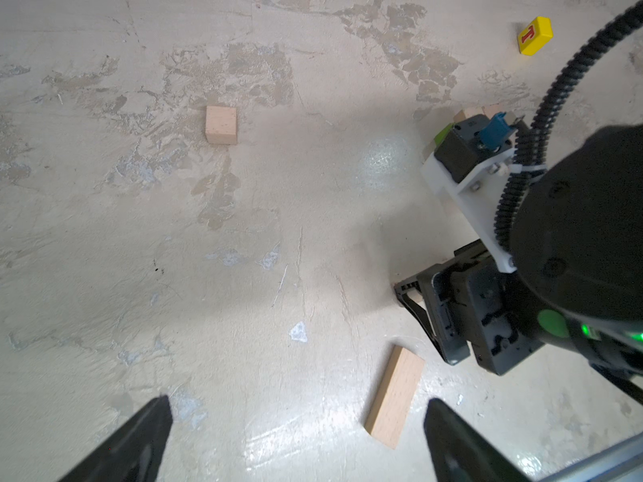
Q1. Straight-line distance, the surface at x=600, y=289 to the surface at x=312, y=271? I need it in centimetres. Round it. Leave out the unit.
A1. 20

Q2. Using depth, how far is the surface at x=277, y=231 from the surface at x=91, y=90? I need it in centimetres. Round it. Leave out the unit.
A2. 23

Q3. So how far away from us is the surface at x=312, y=271 in this picture? I need it in centimetres. Round it. Leave out the unit.
A3. 27

Q4. How far away does the surface at x=277, y=231 sit from the point where this was shot? I need it in centimetres. Round it. Leave out the unit.
A4. 27

Q5. Please tell me the depth of the surface at x=295, y=50 as seen from the camera. I need it in centimetres. Round it. Leave out the unit.
A5. 32

Q6. Quick one: depth of the surface at x=31, y=89? I need it in centimetres. Round it. Leave out the unit.
A6. 24

Q7. Could you estimate how far the surface at x=600, y=289 is from the camera? I need it in centimetres. Round it. Leave out the unit.
A7. 9

